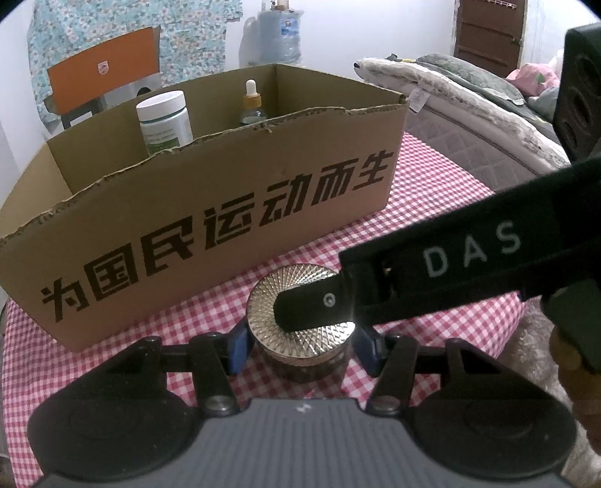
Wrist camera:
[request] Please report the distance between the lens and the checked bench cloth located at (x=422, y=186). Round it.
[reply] 12 inches
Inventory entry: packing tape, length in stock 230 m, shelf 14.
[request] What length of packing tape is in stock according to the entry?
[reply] 230 m
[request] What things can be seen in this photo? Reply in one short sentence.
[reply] In view are a cardboard box, two bottles, a round container with a shiny lid, a checked cloth, a large water bottle, a bed, a door and black gripper parts.
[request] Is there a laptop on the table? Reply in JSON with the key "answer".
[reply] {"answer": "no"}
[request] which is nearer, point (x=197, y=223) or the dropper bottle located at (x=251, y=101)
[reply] point (x=197, y=223)
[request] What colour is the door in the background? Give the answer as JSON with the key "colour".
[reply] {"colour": "brown"}
